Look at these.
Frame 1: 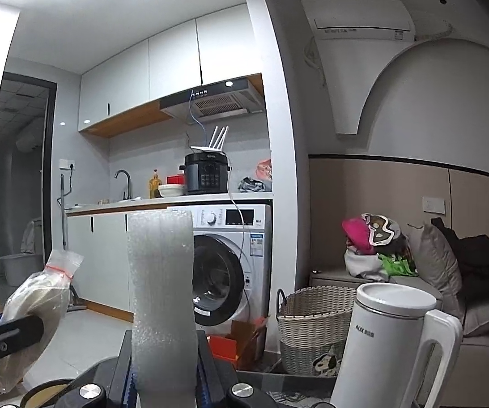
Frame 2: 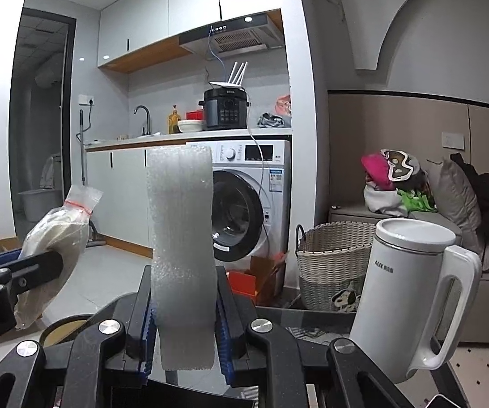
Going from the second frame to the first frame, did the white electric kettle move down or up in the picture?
down
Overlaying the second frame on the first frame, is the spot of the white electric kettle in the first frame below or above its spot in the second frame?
below
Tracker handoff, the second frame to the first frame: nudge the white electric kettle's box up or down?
down
